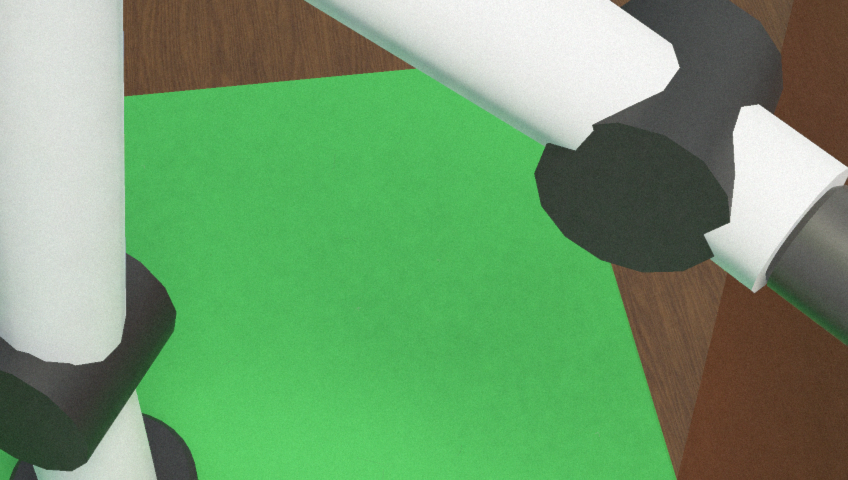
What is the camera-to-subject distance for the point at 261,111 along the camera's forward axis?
1.078m

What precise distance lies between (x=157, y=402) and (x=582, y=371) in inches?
10.31

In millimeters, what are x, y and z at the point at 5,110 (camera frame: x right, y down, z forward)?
(-157, -49, 559)

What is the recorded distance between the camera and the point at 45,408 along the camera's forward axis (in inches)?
27.23

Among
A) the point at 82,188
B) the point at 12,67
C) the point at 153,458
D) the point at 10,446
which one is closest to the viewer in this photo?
the point at 12,67

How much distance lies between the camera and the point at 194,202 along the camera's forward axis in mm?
1018

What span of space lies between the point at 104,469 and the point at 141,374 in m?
0.063

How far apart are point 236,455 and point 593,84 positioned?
1.360 ft

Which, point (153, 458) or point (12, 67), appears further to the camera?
point (153, 458)

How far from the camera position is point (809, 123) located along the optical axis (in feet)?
3.692

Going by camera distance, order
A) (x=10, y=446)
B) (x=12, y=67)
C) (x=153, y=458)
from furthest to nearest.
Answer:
(x=153, y=458) > (x=10, y=446) > (x=12, y=67)

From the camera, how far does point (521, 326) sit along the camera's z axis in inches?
37.34

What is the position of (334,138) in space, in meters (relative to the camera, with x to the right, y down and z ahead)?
(-0.064, -0.072, 1.060)

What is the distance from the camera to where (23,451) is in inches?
28.90

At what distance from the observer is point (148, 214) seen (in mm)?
1011

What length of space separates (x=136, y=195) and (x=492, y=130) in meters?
0.255

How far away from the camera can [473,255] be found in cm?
98.8

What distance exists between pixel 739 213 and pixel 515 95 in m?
0.099

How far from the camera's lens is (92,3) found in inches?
20.80

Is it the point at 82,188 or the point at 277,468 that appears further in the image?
the point at 277,468

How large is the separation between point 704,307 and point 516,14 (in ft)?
4.945

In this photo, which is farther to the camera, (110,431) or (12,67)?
(110,431)

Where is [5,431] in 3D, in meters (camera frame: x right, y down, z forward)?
(-0.204, 0.093, 0.726)
